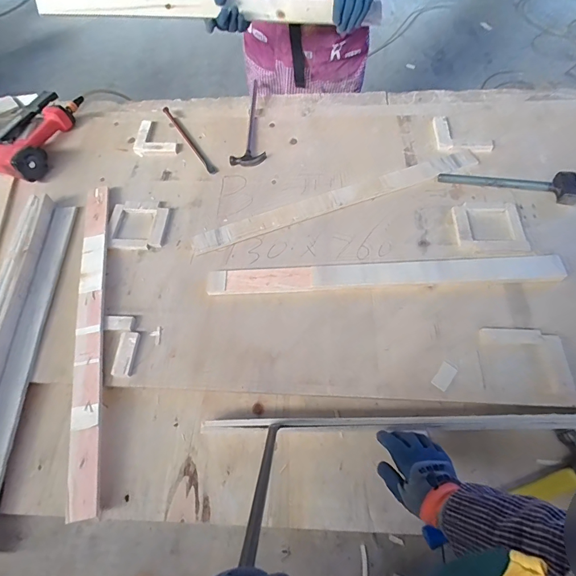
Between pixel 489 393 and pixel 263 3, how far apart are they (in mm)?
947

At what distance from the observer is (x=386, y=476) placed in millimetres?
566

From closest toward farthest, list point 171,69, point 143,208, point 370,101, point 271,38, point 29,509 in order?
point 29,509 → point 143,208 → point 271,38 → point 370,101 → point 171,69

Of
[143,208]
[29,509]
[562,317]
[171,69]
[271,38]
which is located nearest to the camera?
[29,509]

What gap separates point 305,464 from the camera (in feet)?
2.218

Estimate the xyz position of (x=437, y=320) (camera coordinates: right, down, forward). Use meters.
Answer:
(0.304, 0.067, 0.747)

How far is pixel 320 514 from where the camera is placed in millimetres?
644

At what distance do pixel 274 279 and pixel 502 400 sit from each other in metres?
0.499

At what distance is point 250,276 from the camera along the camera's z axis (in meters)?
0.808

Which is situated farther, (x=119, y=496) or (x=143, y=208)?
(x=143, y=208)

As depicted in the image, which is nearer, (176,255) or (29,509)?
(29,509)

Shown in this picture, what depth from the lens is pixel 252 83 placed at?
3.923 feet

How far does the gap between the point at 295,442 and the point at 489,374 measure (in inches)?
15.53

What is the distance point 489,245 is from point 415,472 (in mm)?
536

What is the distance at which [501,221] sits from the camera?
2.805 ft

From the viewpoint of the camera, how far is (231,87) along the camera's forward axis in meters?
2.317

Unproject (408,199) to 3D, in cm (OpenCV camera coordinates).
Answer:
(30.0, -22.0, 91.4)

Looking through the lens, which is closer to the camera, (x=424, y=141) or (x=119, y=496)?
(x=119, y=496)

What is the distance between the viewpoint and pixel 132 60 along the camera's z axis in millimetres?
2265

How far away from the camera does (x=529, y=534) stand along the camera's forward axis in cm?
39.2

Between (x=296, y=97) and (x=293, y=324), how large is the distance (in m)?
0.789

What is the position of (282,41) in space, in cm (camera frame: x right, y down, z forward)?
(-1.7, -69.0, 103.0)

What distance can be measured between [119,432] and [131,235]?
453 mm
